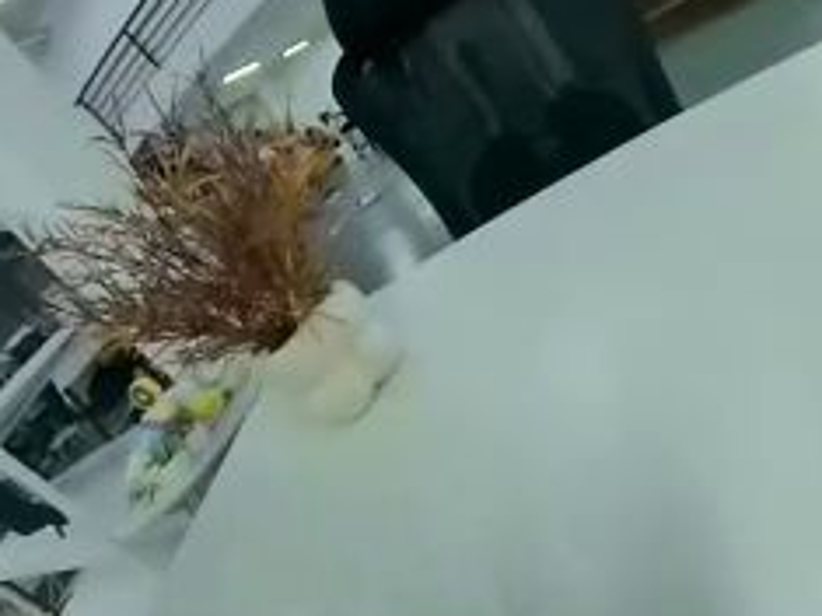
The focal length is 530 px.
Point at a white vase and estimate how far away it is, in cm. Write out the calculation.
Pixel: (334, 372)
Edges: (298, 403), (375, 322)
Size in pixels = √((375 − 298)² + (403 − 322)²) = 112 px
True size ≈ 8.3 cm
Distance from the camera = focal length × true size ÷ size in pixels = 530 × 8.3 ÷ 112 = 39.3 cm
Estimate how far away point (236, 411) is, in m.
0.97
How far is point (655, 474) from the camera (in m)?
0.21
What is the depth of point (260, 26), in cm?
518.0
